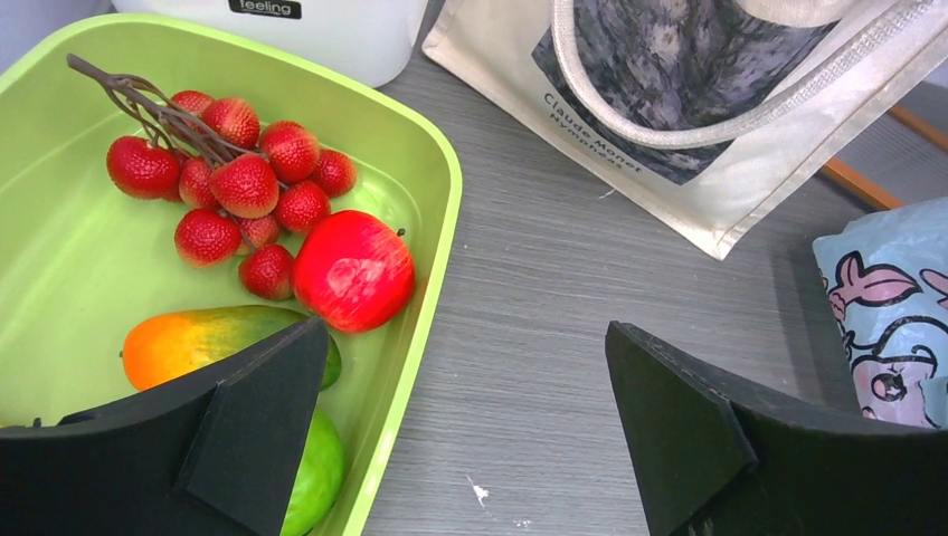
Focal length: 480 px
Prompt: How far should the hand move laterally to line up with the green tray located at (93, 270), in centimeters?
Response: 25.3 centimetres left.

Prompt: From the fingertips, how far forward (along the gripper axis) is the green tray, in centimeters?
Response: 12.5 centimetres.

